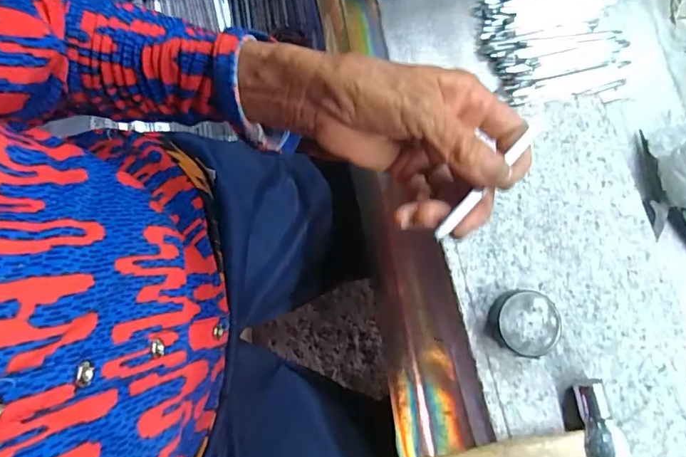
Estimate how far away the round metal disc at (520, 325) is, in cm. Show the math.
Opposite edges: (487, 324), (561, 324)
Physical span ~ 4.6 cm
Span in pixels = 561 - 487 = 74 px
Focal length ~ 480 px
Depth = focal length * physical span / span in pixels = 480 * 4.6 / 74 = 29.8 cm
